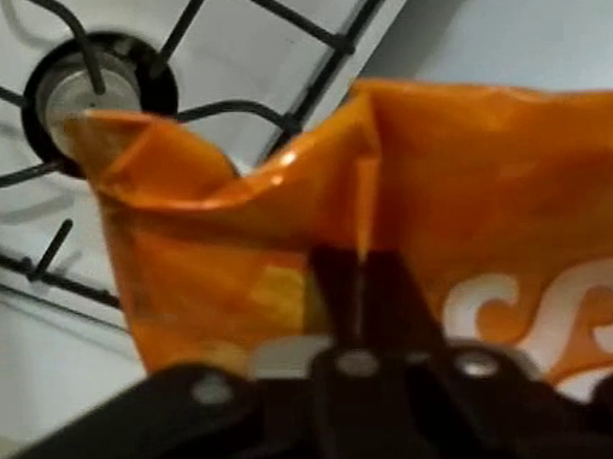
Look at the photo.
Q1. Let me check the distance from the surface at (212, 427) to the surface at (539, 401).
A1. 3.8 centimetres

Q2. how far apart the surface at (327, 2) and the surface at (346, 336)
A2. 52.5 centimetres

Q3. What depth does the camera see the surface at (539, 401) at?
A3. 12.5 centimetres

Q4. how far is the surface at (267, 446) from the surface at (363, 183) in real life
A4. 5.3 centimetres

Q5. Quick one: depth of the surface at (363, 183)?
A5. 16.2 centimetres

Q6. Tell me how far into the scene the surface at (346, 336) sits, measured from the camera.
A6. 14.2 centimetres

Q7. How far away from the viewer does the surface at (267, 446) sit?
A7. 12.2 centimetres

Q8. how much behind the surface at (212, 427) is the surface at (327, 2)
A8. 53.0 centimetres

